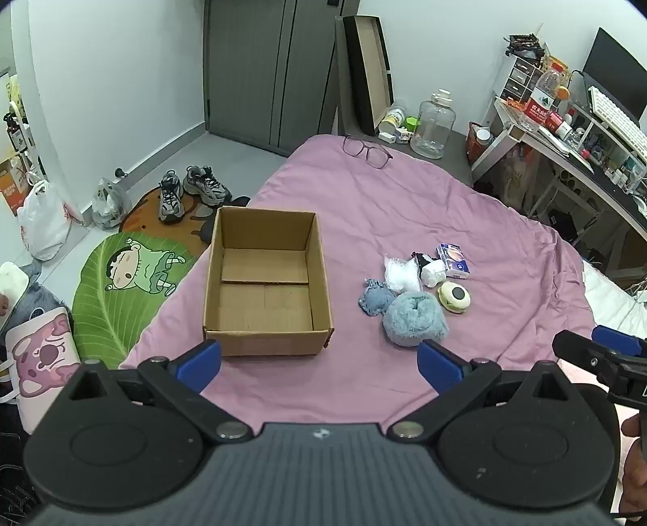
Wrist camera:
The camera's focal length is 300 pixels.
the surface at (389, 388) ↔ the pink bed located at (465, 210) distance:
0.492 m.
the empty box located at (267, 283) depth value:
0.480 m.
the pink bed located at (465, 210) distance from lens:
0.676 m.
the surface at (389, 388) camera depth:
0.406 m.
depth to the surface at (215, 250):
0.408 m.
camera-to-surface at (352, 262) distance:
0.537 m.
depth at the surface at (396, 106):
0.999 m.
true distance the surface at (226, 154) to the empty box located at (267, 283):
1.262 m.
